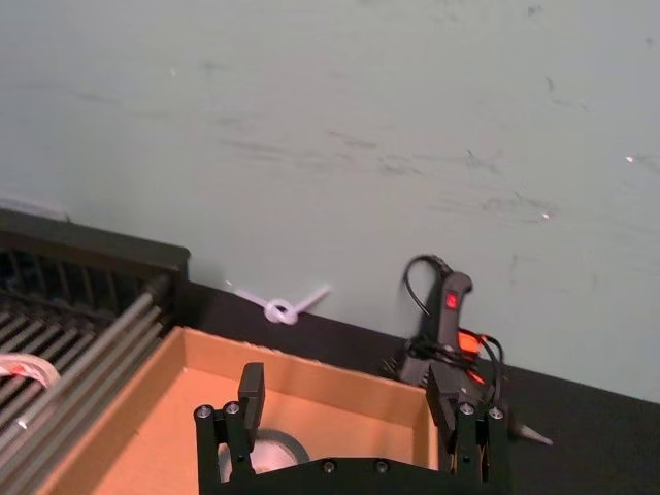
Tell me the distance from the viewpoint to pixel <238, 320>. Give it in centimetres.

39.1 cm

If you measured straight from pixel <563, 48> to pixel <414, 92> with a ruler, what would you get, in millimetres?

94 mm

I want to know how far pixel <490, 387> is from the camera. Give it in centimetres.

30.7 cm

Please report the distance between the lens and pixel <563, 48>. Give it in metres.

0.250 m

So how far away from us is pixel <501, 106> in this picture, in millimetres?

275 mm

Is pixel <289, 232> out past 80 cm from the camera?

no

